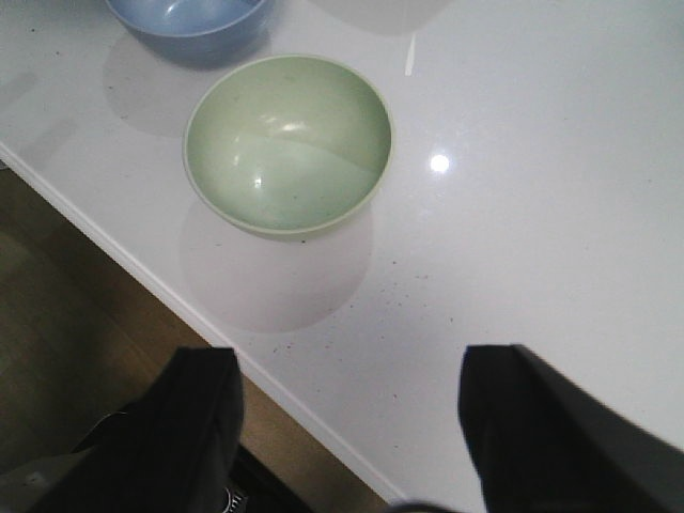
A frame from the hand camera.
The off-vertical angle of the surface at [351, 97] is 20°.
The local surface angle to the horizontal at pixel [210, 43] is 74°.
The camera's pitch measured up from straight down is 21°.
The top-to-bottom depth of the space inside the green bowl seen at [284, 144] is 5 centimeters.
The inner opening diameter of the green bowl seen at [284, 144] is 12 centimeters.
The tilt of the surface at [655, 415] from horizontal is 0°.
